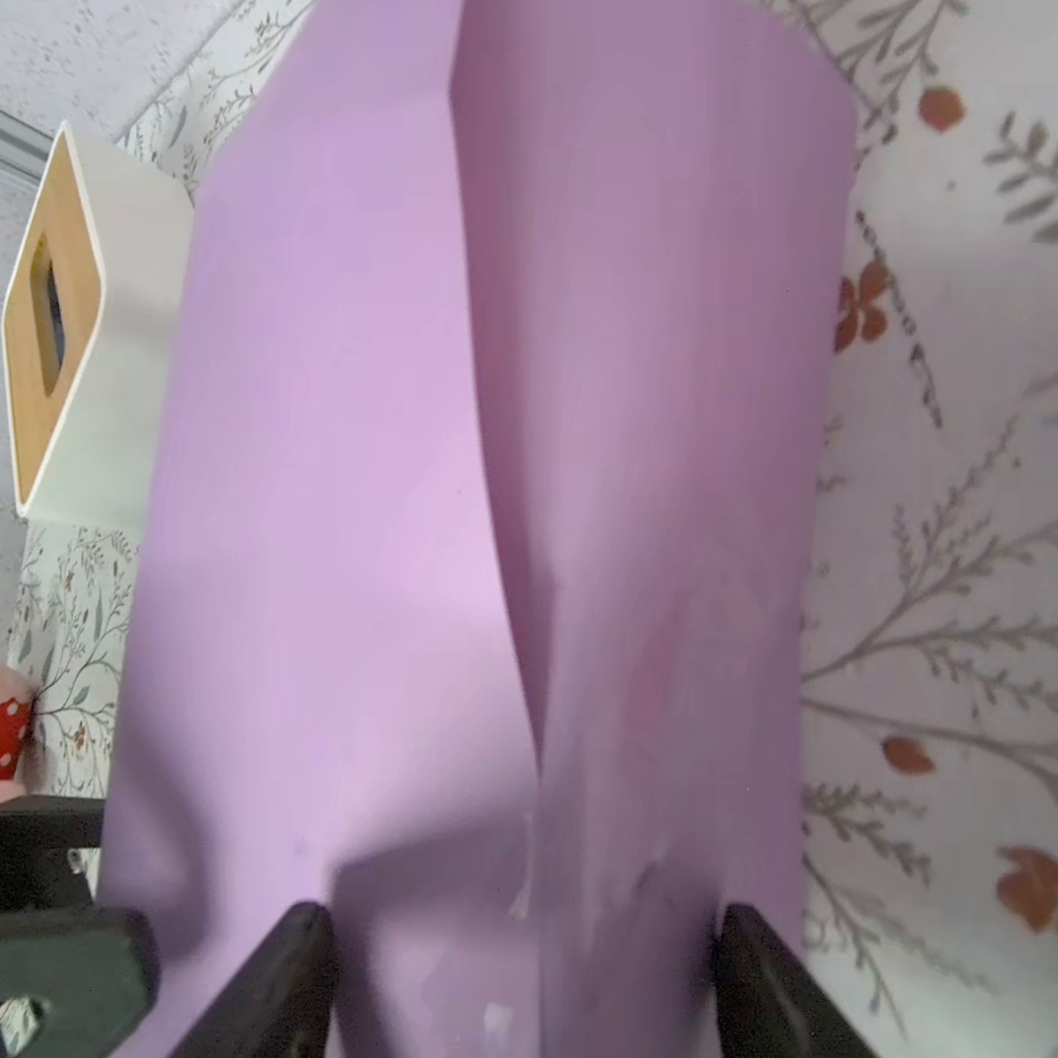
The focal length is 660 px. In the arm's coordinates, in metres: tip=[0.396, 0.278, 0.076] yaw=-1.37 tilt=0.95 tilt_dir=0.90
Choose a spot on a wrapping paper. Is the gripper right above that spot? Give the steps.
Wrapping paper: at (462, 722)
Spot straight below the gripper: (527, 947)
Offset right in the image: about 0.009 m (measured in the arm's xy plane; from this camera angle, the point appears left of the landing spot)
Offset up in the image: about 0.030 m
Image right, in the arm's axes = (cos(yaw), sin(yaw)) = (cos(-1.37), sin(-1.37)) = (0.199, -0.980)
Image up, in the arm's axes = (-sin(yaw), cos(yaw)) = (0.980, 0.199)
Move = offset right * image right + offset up * image up = 0.009 * (0.199, -0.980) + 0.030 * (0.980, 0.199) = (0.031, -0.003) m
New position = tip + move = (0.396, 0.278) + (0.031, -0.003) = (0.427, 0.275) m
Length of the move = sqrt(0.031^2 + (-0.003)^2) = 0.031 m
Lined up (within 0.02 m)? 0.031 >= 0.02, so no
